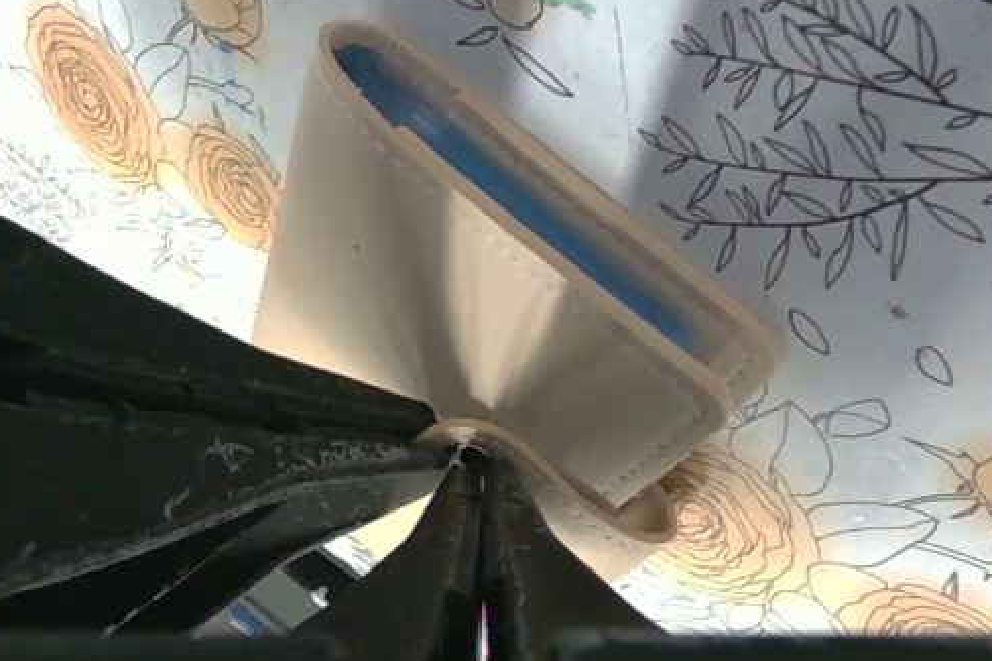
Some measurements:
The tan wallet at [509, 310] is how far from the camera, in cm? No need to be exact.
Approximately 12 centimetres.
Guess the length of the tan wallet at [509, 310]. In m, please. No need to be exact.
Approximately 0.07 metres.
